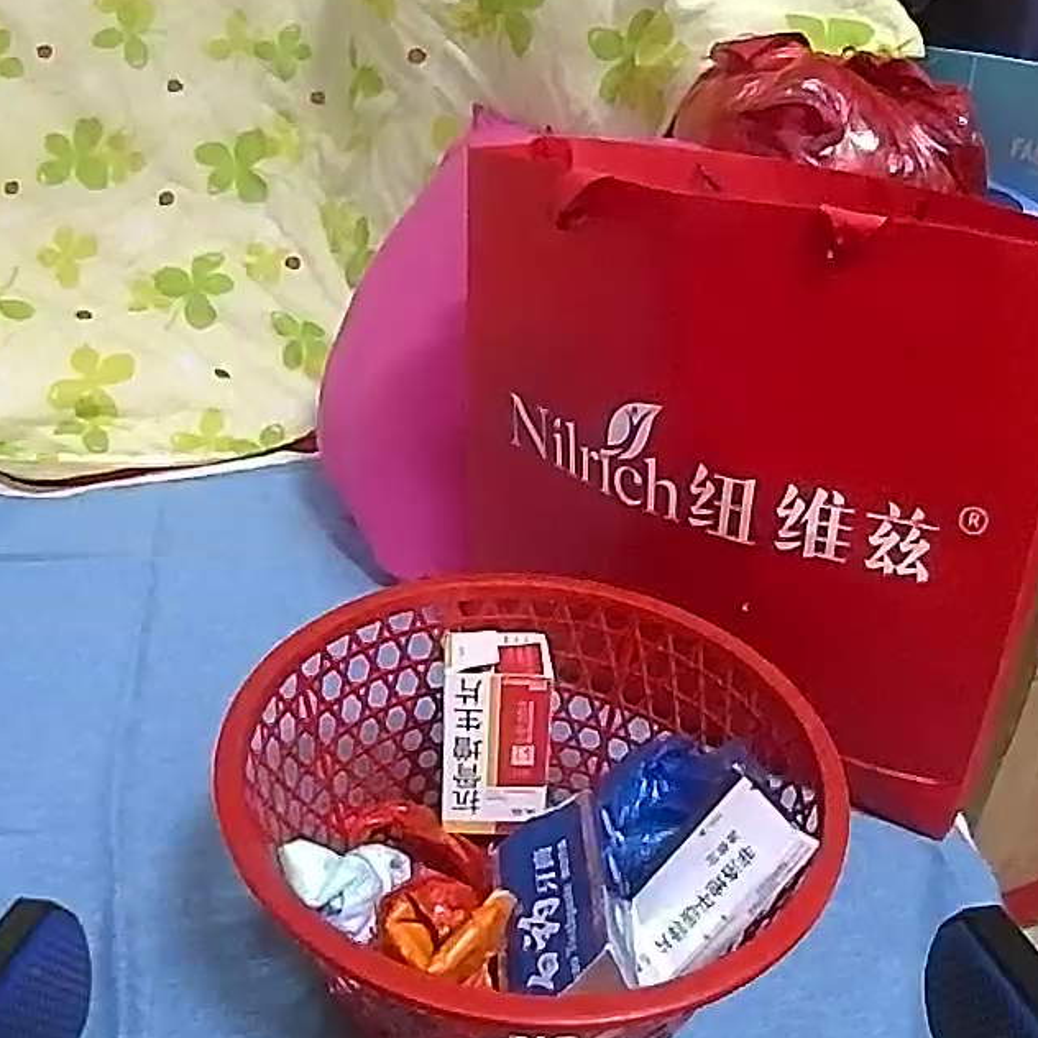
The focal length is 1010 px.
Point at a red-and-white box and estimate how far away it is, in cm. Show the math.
Pixel: (496, 728)
Endpoints: (441, 731), (551, 732)
Span in pixels = √((551 - 441)² + (732 - 731)²) = 110 px
Actual span ≈ 4.9 cm
Depth = focal length × actual span / span in pixels = 1010 × 4.9 / 110 = 45.0 cm
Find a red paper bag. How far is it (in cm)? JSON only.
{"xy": [780, 473], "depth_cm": 46.5}
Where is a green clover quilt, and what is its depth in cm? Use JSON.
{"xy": [189, 30], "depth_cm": 104.9}
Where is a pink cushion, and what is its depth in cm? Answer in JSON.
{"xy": [386, 424], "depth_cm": 73.5}
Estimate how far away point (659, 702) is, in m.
0.48
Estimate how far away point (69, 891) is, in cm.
47.7
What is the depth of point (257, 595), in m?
0.75
